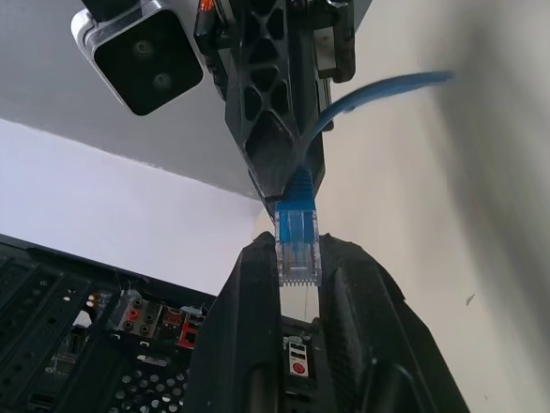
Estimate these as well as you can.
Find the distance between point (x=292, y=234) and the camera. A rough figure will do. around 0.09 m
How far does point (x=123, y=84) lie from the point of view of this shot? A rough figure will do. around 0.17 m
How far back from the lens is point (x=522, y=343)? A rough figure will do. around 0.15 m
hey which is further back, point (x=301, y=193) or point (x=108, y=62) point (x=108, y=62)
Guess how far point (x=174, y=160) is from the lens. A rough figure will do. around 0.84 m
